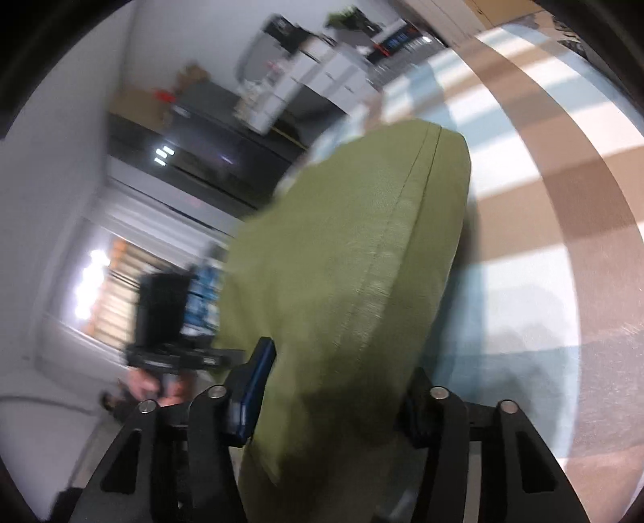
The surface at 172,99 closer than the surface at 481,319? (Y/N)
N
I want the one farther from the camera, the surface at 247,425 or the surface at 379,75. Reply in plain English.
The surface at 379,75.
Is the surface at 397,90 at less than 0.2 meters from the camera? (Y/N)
N
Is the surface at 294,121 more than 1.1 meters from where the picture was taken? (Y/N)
Y
